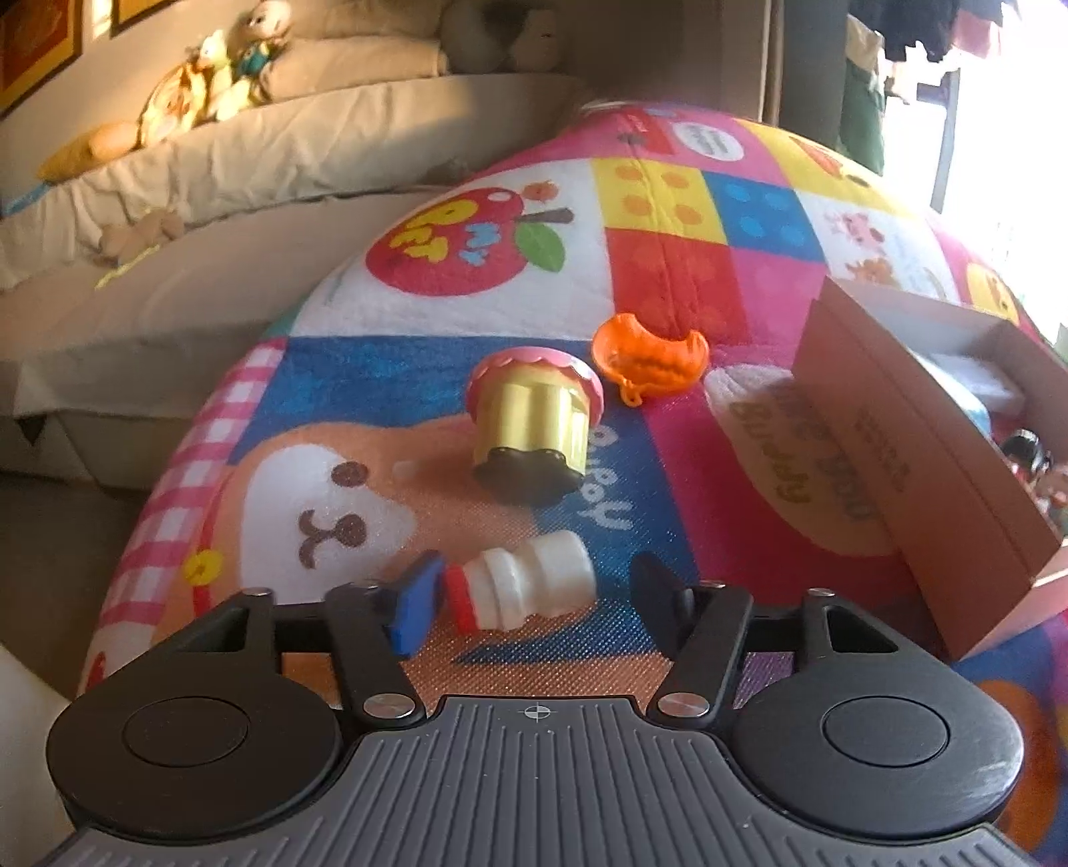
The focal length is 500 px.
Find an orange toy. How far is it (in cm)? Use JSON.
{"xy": [650, 356], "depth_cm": 24.1}
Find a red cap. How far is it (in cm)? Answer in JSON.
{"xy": [460, 600], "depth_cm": 13.7}
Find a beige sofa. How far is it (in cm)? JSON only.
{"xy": [233, 219], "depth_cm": 93.0}
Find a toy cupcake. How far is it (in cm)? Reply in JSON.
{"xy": [535, 426], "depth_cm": 17.2}
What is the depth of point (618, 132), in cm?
39.4
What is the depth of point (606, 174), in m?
0.350
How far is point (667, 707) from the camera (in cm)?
6.1
